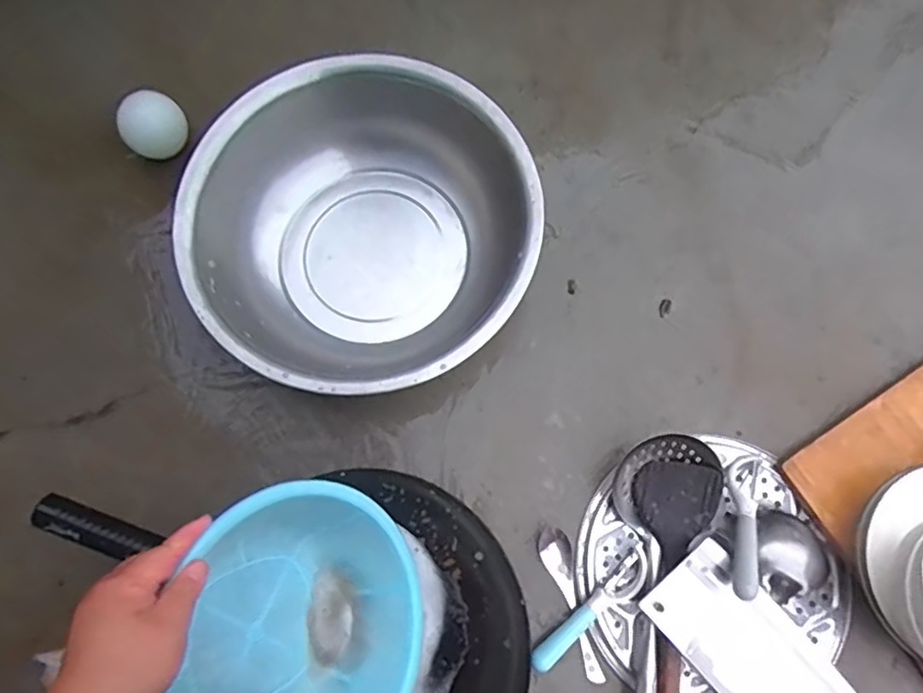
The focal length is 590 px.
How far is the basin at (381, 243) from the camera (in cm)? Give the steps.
Edge pixels: (171, 222), (544, 222)
Actual size across the view ~ 42.3 cm
Size in the image = 544 - 171 = 373 px
Depth = focal length * actual size / size in the image = 590 * 42.3 / 373 = 66.9 cm
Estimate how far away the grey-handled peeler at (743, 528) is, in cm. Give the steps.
Edge pixels: (741, 456), (743, 599)
Actual size across the view ~ 15.0 cm
Size in the image = sqrt((743 - 741)**2 + (599 - 456)**2) = 143 px
Depth = focal length * actual size / size in the image = 590 * 15.0 / 143 = 61.9 cm
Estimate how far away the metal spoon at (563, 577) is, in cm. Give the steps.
Edge pixels: (547, 526), (594, 685)
Actual size across the view ~ 17.4 cm
Size in the image = sqrt((594 - 547)**2 + (685 - 526)**2) = 166 px
Depth = focal length * actual size / size in the image = 590 * 17.4 / 166 = 61.8 cm
